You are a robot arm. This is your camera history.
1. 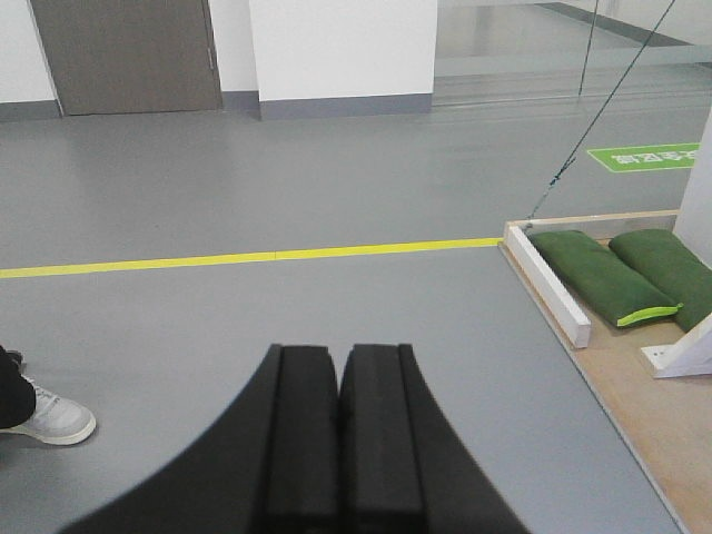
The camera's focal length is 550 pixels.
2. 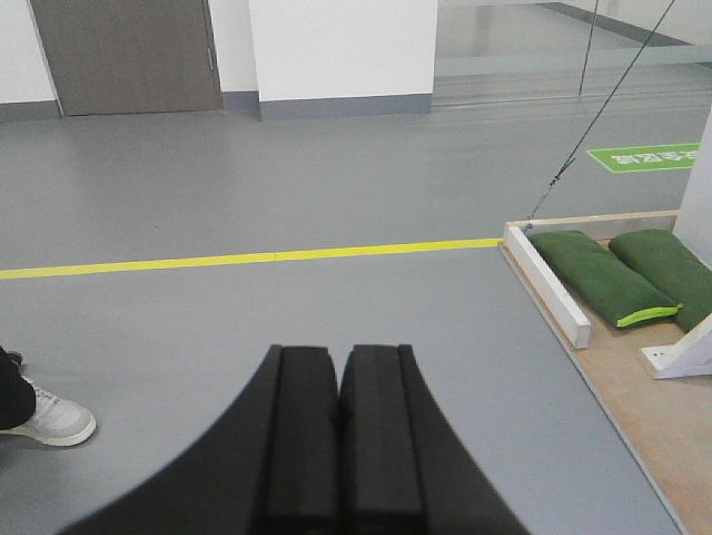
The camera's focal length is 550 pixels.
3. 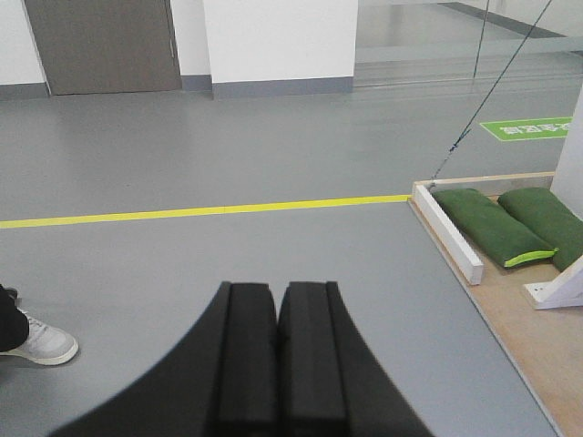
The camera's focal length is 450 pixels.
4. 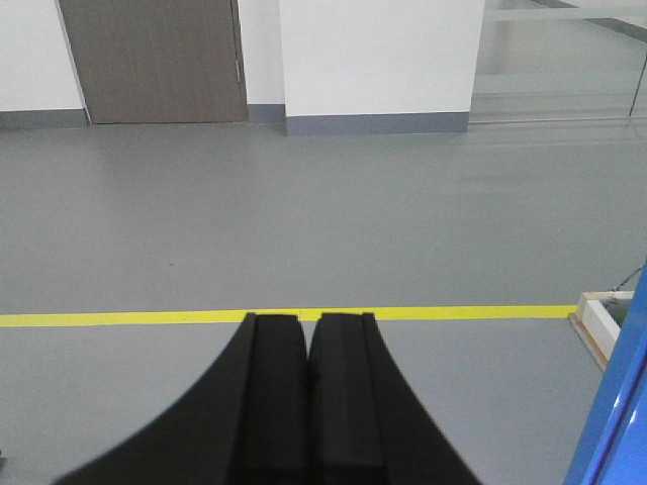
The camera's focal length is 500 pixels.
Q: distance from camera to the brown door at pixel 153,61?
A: Maybe 2.76m.
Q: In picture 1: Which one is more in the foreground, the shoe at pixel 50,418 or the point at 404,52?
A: The shoe at pixel 50,418, by the look of it.
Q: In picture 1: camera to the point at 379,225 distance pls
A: Approximately 2.00m.
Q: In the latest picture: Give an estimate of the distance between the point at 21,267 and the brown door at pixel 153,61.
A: Roughly 1.46m in a straight line.
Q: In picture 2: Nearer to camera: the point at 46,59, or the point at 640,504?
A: It looks like the point at 640,504 is nearer.
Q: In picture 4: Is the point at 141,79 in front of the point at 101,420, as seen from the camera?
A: No
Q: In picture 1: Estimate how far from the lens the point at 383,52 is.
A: Close to 2.93m.
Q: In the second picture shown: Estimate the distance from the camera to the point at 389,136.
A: Close to 2.78m.
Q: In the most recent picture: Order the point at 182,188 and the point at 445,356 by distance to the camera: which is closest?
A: Looks like the point at 445,356.
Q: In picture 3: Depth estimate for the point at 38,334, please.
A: Approximately 1.20m.
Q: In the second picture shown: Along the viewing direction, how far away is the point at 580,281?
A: I'd say 1.54m.
